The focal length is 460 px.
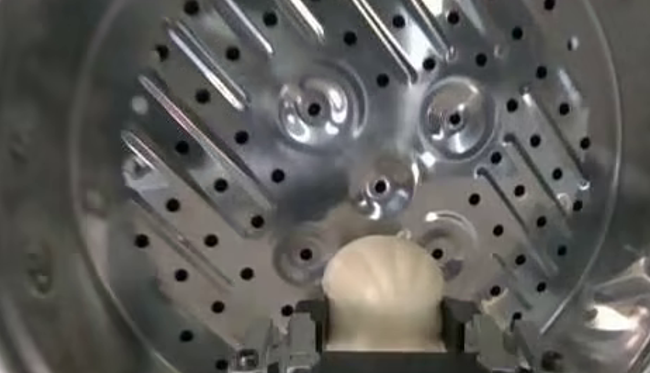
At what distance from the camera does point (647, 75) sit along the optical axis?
0.731 ft

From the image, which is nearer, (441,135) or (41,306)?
(41,306)

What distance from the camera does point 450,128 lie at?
0.763 ft

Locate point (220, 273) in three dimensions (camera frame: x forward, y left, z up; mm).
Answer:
(230, 51, -43)

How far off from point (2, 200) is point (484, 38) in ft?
0.704

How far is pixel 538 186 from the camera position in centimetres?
24.9

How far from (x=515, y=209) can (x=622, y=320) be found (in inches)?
3.07

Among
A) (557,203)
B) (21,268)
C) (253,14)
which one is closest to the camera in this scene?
(21,268)

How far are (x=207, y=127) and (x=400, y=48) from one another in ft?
0.319

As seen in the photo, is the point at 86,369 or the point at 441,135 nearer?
the point at 86,369

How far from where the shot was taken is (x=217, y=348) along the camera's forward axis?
239 millimetres

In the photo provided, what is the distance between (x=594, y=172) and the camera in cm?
25.3

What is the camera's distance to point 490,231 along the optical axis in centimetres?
25.0

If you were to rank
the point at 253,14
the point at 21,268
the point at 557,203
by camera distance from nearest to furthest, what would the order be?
the point at 21,268
the point at 253,14
the point at 557,203

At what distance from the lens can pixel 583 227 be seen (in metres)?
0.259

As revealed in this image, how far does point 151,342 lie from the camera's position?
23.1cm

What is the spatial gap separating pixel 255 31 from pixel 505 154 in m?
0.141

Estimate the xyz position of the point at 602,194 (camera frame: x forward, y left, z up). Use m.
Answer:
(0.257, -0.163, -0.005)

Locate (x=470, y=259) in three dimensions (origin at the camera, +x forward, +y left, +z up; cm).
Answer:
(25.2, -8.2, -4.1)

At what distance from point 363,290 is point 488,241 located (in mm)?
81

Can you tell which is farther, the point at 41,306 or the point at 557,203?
the point at 557,203

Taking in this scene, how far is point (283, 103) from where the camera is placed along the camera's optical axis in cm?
21.7

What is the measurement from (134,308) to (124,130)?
8.5cm
